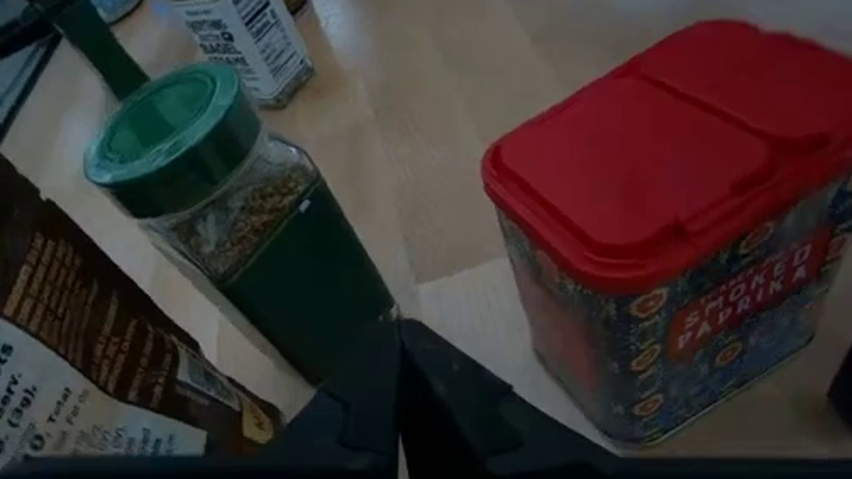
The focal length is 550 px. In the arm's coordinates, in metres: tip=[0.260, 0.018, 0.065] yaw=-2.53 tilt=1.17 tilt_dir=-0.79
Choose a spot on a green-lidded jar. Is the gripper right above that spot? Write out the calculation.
Green-lidded jar: at (222, 188)
Going straight down, the gripper lands at: (473, 476)
Gap right in the image ≈ -0.034 m
Gap up in the image ≈ 0.037 m
Image right, in the arm's axes = (cos(yaw), sin(yaw)) = (cos(-2.53), sin(-2.53)) = (-0.819, -0.574)
Image up, in the arm's axes = (-sin(yaw), cos(yaw)) = (0.574, -0.819)
Move = gap right × image right + gap up × image up = -0.034 × (-0.819, -0.574) + 0.037 × (0.574, -0.819) = (0.049, -0.011) m
New position = tip + move = (0.260, 0.018) + (0.049, -0.011) = (0.309, 0.007) m
Length of the move = √(0.049² + (-0.011)²) = 0.050 m
Lined up (within 0.02 m)? 0.050 ≥ 0.02, so no
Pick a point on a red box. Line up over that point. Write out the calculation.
Red box: at (681, 185)
Going straight down, the gripper lands at: (473, 476)
Gap right in the image ≈ 0.056 m
Gap up in the image ≈ 0.012 m
Image right, in the arm's axes = (cos(yaw), sin(yaw)) = (cos(-2.53), sin(-2.53)) = (-0.819, -0.574)
Image up, in the arm's axes = (-sin(yaw), cos(yaw)) = (0.574, -0.819)
Move = gap right × image right + gap up × image up = 0.056 × (-0.819, -0.574) + 0.012 × (0.574, -0.819) = (-0.039, -0.042) m
New position = tip + move = (0.260, 0.018) + (-0.039, -0.042) = (0.221, -0.024) m
Length of the move = √((-0.039)² + (-0.042)²) = 0.057 m
Lined up before the move (within 0.02 m)? 0.057 ≥ 0.02, so no
